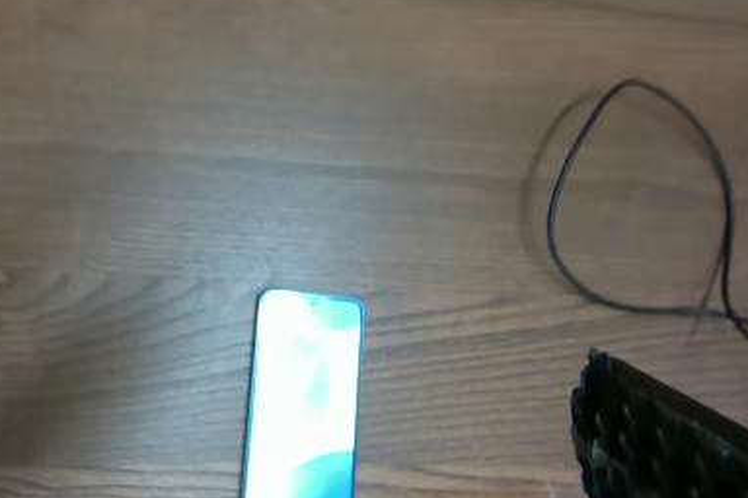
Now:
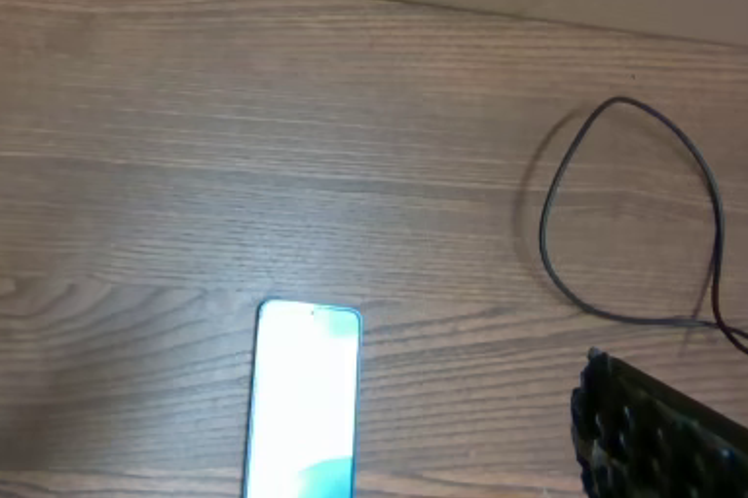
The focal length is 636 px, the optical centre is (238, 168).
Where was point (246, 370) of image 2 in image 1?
[245, 362]
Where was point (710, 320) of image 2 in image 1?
[719, 309]
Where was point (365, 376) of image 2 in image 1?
[367, 368]
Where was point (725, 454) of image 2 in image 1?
on the gripper
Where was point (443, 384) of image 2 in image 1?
[446, 375]
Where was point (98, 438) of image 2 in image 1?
[93, 432]
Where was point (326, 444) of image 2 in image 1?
[327, 437]
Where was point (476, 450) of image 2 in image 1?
[479, 442]
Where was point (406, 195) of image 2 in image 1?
[410, 182]
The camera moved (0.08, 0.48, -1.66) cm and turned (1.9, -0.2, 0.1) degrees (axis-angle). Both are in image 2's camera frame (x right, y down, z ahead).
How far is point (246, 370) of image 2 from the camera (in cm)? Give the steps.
Match in image 1: (245, 362)
Lens distortion: small
With the camera's turn undone = (245, 362) rotated by (-1.9, 0.2, -0.1) degrees = (248, 385)
Shift in y = 385 − 370 = 15 px
Pixels from centre = 385 − 168 = 217 px
Depth = (focal length × move down − pixels from centre × move ahead) / shift = (636 × 0.48 − 217 × (-1.66)) / 15 = (305.28 − (-360.22)) / 15 = 665.5 / 15 = 44.4 cm
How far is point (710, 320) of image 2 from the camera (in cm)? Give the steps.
Match in image 1: (719, 309)
Lens distortion: too large to triangulate
Depth ≈ 52.1 cm
